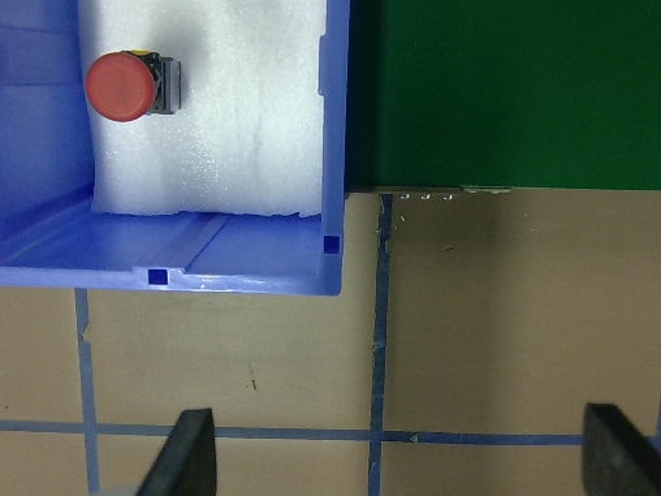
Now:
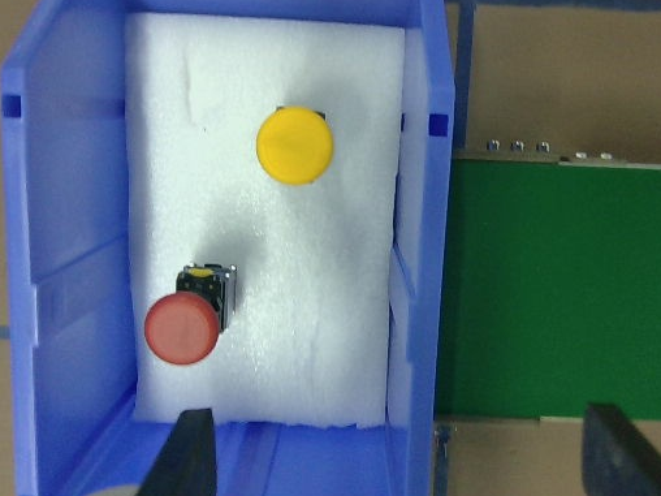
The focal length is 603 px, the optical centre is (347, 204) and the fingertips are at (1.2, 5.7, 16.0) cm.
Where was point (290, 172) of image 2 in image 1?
out of view
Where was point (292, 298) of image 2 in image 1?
[234, 93]
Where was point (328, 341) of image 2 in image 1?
[270, 134]
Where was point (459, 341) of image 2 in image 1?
[383, 118]
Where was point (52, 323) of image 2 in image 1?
out of view
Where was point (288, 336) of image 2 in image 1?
[232, 129]
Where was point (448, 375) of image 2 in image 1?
[374, 148]
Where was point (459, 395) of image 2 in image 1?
[386, 168]
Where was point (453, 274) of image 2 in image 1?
[376, 44]
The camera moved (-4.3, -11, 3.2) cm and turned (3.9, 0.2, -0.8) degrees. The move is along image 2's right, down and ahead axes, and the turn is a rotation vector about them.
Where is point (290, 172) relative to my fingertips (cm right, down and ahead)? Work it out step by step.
Match in image 1: out of view, so can't triangulate
Depth ~ 30.2 cm
Right of the camera = (x - centre x) * depth / focal length = (290 - 347) * 30.2 / 603 = -2.9 cm
Down from the camera = (y - centre y) * depth / focal length = (172 - 204) * 30.2 / 603 = -1.6 cm
Offset = (right, down, depth) - fingertips = (-2.9, -1.6, 30.2) - (1.2, 5.7, 16.0) = (-4.1, -7.3, 14.2) cm
Between the fingers? no
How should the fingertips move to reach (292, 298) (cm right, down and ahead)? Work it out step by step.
Match in image 1: (234, 93)
Lens distortion: small
Without the rotation = (234, 93) rotated by (-3.9, -0.2, 0.8) degrees = (234, 133)
Shift in y = 133 - 298 = -165 px
Pixels from centre = 133 - 204 = -71 px
Depth = (focal length * move down - pixels from centre * move ahead) / shift = (603 * (-11) - (-71) * 3.2) / (-165) = (-6633 - (-227.2)) / (-165) = -6405.8 / (-165) = 38.8 cm
Right of the camera = (x - centre x) * depth / focal length = (292 - 347) * 38.8 / 603 = -3.5 cm
Down from the camera = (y - centre y) * depth / focal length = (298 - 204) * 38.8 / 603 = 6.0 cm
Offset = (right, down, depth) - fingertips = (-3.5, 6.0, 38.8) - (1.2, 5.7, 16.0) = (-4.7, 0.3, 22.8) cm
Between the fingers? no
